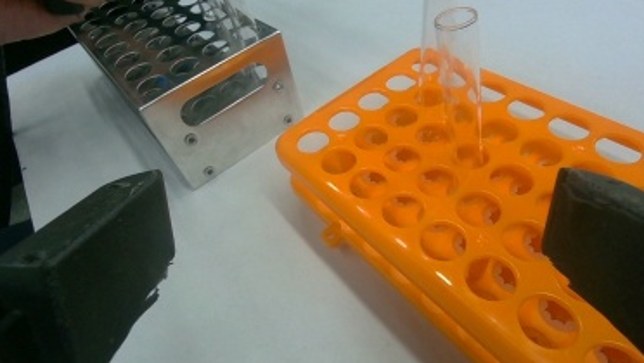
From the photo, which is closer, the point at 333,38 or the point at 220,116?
the point at 220,116

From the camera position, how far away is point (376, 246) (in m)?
0.161

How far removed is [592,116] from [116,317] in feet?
0.682

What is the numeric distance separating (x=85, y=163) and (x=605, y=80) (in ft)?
1.323

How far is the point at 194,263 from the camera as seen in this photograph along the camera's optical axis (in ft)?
0.745

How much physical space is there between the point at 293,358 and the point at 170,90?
0.162 meters

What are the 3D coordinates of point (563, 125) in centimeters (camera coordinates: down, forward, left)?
(-2.8, 18.5, -12.1)

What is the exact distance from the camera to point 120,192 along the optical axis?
76mm

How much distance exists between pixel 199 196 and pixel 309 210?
0.082m

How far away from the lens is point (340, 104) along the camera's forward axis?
0.220 metres

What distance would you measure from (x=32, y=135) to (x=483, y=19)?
0.434 m

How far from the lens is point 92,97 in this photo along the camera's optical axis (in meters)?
0.381

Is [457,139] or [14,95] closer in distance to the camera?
[457,139]

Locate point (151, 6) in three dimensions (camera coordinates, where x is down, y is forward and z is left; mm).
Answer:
(-144, 311, 139)

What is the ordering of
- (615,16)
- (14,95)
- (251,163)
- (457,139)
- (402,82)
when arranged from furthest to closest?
1. (14,95)
2. (615,16)
3. (251,163)
4. (402,82)
5. (457,139)

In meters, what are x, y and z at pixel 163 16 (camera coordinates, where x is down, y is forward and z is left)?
(-0.127, 0.291, 0.121)

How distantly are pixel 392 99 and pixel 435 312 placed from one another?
0.118 metres

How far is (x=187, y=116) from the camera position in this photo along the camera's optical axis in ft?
0.798

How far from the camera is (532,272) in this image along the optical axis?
135 mm

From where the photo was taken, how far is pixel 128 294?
72 mm

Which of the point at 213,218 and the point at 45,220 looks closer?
the point at 213,218

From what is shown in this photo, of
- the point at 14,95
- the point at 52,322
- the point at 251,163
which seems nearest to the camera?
the point at 52,322

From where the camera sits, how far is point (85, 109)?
14.52 inches
